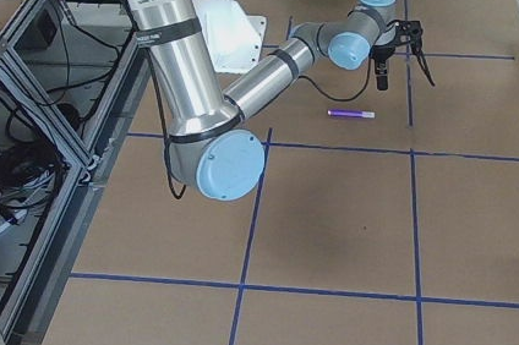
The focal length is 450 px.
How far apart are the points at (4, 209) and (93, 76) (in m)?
0.84
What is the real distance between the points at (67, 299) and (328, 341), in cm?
58.8
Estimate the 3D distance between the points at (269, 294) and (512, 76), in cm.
98.2
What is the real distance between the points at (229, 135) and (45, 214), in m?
1.68
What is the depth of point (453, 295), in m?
1.01
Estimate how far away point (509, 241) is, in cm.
108.9
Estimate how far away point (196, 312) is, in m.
0.99
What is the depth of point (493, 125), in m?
1.30
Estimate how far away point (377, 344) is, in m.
0.95
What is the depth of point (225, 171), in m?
0.69
